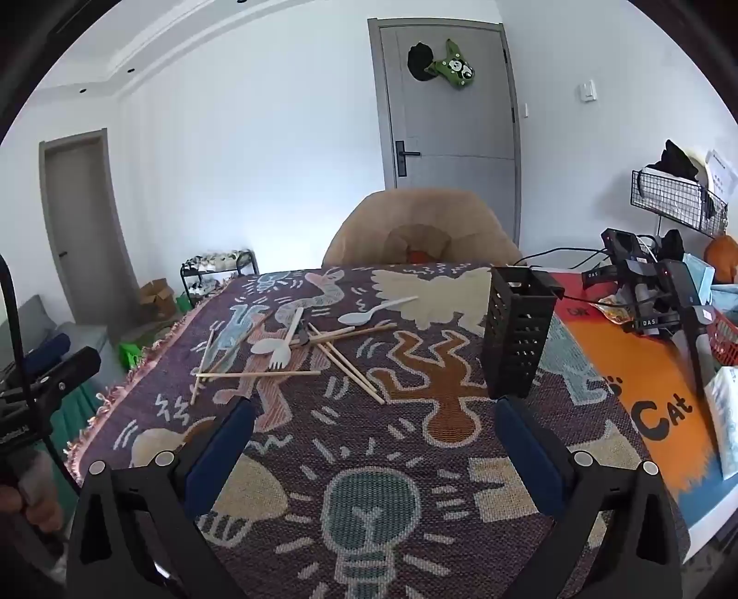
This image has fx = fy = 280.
(1) How much is the distance from point (x=209, y=116) to point (x=479, y=378)? In m, please. A rough figure will do. Digits only.
Solution: 2.3
(2) What's nearer the camera in this picture, point (x=444, y=144) or point (x=574, y=349)?
Solution: point (x=574, y=349)
(3) Which is farther away in this picture, point (x=479, y=378) or point (x=502, y=98)?
Solution: point (x=502, y=98)
(4) Guess how far point (x=568, y=267) is from the lens. In m, please. A rough figure will do. Digits only.
Solution: 1.1
(5) Depth estimate for point (x=209, y=116), please. In m, please. A rough figure will do. Digits only.
Solution: 1.4
(6) Guess how far point (x=366, y=159) is from the lens. In m, please. A rough figure will do. Digits only.
Solution: 1.6
(7) Point (x=366, y=159) to point (x=502, y=98), how far? In m, please. A rough figure will do. Digits only.
Solution: 1.0
